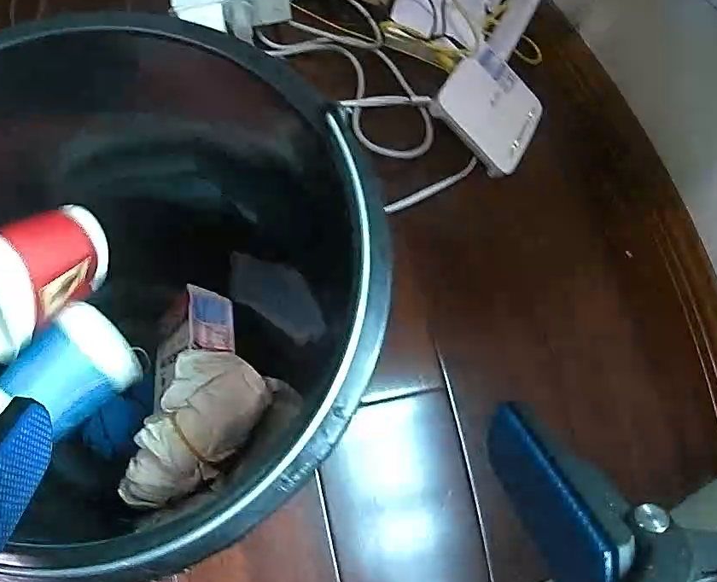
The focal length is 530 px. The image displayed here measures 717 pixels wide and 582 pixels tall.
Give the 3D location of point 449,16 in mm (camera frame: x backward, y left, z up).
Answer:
(-611, -131, 350)

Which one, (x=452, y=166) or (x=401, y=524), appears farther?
(x=452, y=166)

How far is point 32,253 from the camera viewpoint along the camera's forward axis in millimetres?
244

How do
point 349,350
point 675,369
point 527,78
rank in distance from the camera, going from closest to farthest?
point 349,350, point 675,369, point 527,78

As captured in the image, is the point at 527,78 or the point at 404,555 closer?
the point at 404,555

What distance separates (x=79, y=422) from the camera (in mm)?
295

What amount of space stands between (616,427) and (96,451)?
18.36 inches

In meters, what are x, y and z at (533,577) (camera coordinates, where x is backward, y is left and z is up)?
(-0.394, -0.162, -0.249)

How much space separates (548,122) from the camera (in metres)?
0.62

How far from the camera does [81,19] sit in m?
0.20

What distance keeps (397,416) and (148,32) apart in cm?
33.6

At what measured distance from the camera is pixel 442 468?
416mm

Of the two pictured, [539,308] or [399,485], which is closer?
[399,485]

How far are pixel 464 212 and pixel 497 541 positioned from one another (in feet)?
1.03

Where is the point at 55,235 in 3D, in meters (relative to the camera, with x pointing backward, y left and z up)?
(-0.259, 0.170, 0.030)

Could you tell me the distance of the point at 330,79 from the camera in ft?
1.81

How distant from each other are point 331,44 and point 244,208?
1.229 feet

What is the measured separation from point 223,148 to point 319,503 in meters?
0.27

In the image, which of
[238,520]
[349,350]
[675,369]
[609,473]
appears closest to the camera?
[238,520]

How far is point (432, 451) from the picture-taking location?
420 mm

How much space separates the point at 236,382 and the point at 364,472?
7.09 inches

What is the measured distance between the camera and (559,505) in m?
0.08

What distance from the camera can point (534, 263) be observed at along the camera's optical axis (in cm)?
52.5
